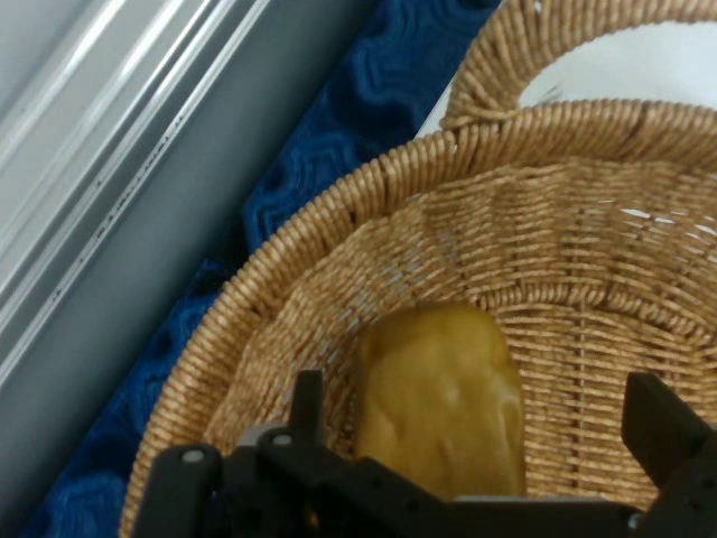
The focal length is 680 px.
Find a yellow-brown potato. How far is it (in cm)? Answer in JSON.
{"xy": [443, 398], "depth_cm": 20.0}
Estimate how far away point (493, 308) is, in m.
0.25
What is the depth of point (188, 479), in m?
0.11
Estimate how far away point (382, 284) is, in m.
0.24
